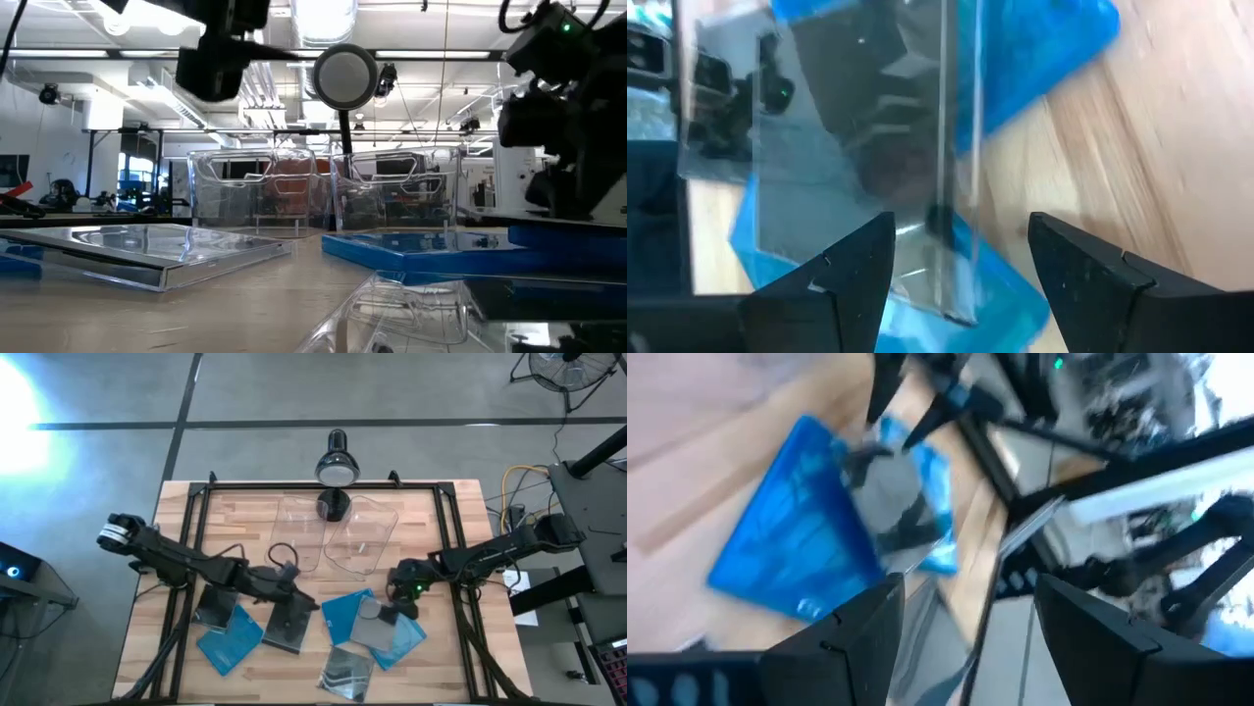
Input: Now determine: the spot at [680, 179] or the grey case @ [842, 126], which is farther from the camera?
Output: the spot at [680, 179]
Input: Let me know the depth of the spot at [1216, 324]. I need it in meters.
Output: 0.045 m
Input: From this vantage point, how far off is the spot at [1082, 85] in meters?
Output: 0.116 m
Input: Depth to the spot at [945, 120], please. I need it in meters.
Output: 0.129 m
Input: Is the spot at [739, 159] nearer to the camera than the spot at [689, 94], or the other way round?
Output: the spot at [739, 159]
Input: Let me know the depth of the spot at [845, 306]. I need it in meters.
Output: 0.061 m
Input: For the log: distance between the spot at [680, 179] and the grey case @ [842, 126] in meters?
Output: 0.213 m
